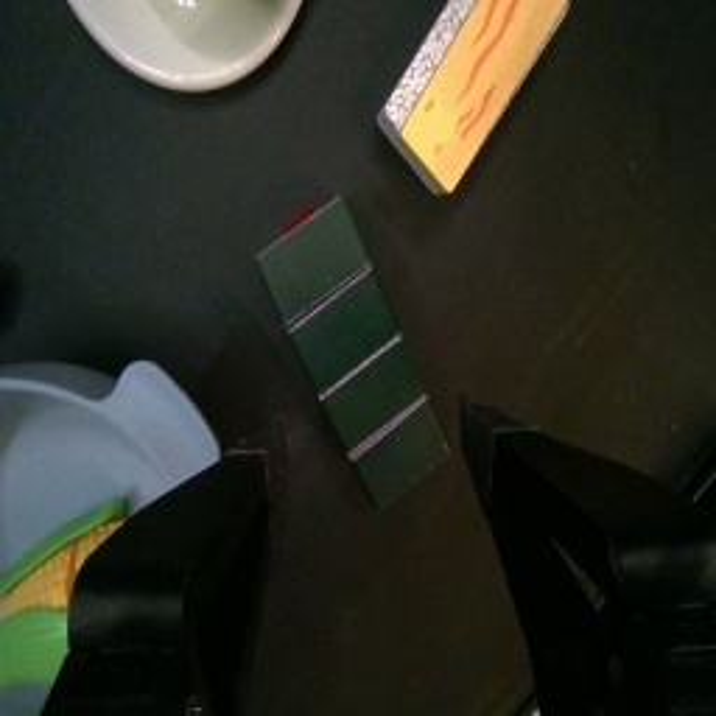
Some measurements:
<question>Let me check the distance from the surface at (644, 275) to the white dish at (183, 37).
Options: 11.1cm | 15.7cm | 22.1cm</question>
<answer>22.1cm</answer>
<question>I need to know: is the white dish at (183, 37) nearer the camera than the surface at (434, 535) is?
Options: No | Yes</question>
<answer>Yes</answer>
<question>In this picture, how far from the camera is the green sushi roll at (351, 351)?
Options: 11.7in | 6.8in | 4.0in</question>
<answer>6.8in</answer>
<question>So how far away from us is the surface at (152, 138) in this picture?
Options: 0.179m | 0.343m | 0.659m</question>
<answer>0.179m</answer>
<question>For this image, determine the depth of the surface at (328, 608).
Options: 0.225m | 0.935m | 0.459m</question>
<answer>0.225m</answer>
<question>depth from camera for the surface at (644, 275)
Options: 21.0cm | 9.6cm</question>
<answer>21.0cm</answer>
